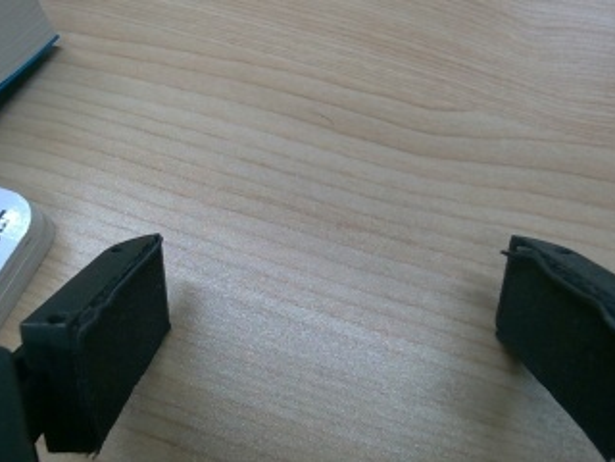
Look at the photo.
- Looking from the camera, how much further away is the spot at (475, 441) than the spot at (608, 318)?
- 28mm.
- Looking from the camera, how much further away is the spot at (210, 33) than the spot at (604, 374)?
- 81mm.
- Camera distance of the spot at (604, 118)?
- 130mm.
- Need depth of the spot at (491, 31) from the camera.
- 146mm.
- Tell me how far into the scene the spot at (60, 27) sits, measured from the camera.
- 145mm.
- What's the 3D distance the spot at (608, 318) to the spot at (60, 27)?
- 177mm.
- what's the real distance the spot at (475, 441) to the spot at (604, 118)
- 105mm.
